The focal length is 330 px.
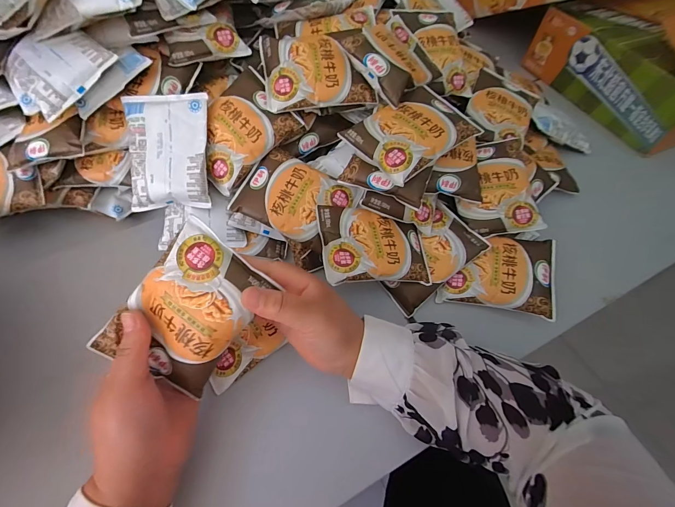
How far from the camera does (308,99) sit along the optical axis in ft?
1.259

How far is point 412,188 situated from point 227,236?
0.229 m

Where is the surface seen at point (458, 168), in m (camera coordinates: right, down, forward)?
(0.144, -0.102, 0.389)

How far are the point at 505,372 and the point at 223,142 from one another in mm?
380

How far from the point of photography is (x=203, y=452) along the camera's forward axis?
0.317m

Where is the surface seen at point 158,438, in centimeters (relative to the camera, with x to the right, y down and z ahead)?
(-13.5, 13.9, 24.6)

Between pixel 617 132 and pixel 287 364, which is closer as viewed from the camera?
pixel 287 364

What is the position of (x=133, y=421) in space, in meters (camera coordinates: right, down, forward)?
(-0.148, 0.121, 0.236)

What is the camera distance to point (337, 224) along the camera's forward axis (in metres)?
0.374

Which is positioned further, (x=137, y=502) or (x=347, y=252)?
(x=347, y=252)

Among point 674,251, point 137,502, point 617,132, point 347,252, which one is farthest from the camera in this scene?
point 617,132

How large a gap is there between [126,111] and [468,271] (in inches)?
17.46

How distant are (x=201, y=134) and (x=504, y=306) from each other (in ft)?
1.316

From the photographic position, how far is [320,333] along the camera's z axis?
267 mm

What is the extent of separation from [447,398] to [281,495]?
191 millimetres

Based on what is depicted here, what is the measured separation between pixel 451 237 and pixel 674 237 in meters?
0.437

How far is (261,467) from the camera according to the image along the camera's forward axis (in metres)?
0.327

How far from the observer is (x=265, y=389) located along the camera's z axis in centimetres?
35.2

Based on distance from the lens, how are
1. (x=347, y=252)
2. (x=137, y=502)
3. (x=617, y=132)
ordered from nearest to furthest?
(x=137, y=502)
(x=347, y=252)
(x=617, y=132)

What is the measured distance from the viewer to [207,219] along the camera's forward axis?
1.289ft

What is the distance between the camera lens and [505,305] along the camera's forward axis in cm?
37.4

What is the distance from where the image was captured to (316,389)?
35.5 centimetres

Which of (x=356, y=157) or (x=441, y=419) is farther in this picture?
(x=356, y=157)
